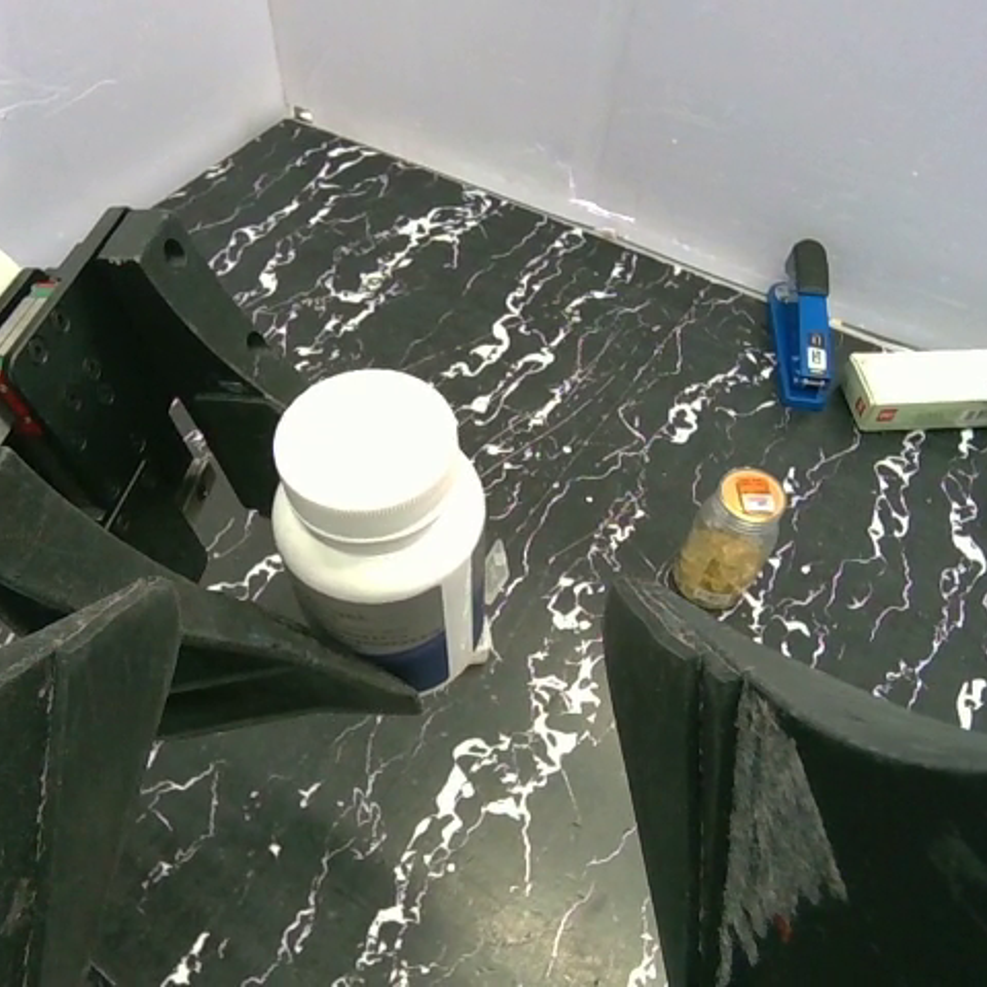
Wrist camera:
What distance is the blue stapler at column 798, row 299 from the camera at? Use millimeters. The camera is 656 mm from the blue stapler at column 798, row 299.
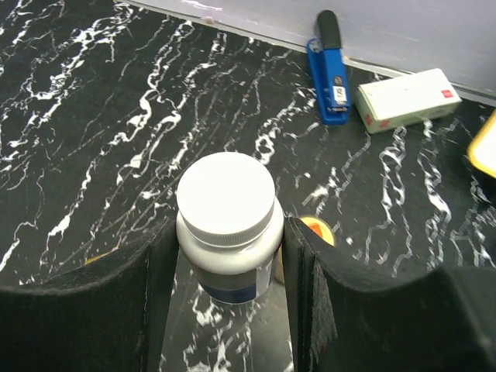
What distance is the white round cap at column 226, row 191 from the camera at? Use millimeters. The camera is 119 mm from the white round cap at column 226, row 191.
